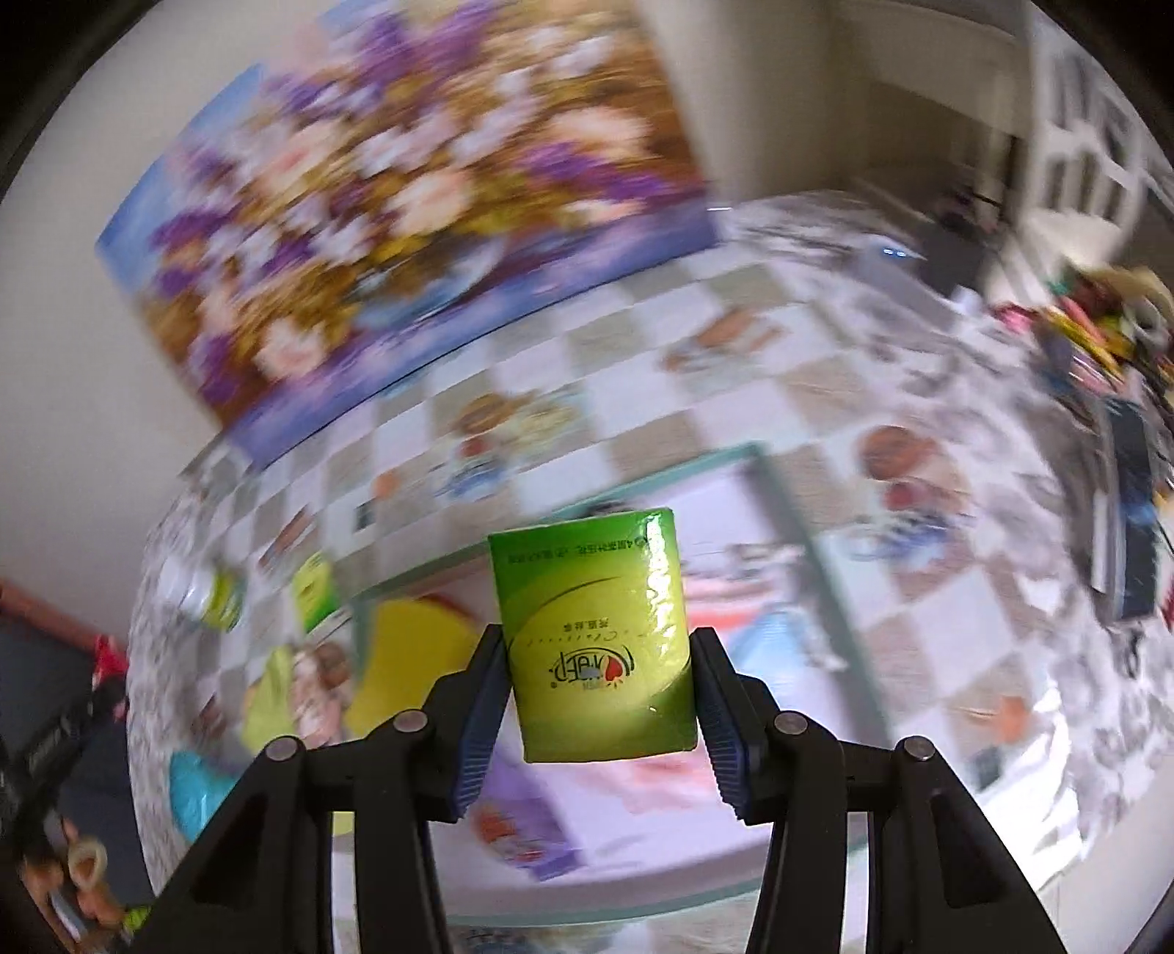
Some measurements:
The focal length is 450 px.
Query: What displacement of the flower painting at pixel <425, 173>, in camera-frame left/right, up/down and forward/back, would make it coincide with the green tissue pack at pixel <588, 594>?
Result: Right: 14.4 cm; down: 31.4 cm; back: 18.1 cm
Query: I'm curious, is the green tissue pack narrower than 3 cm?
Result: No
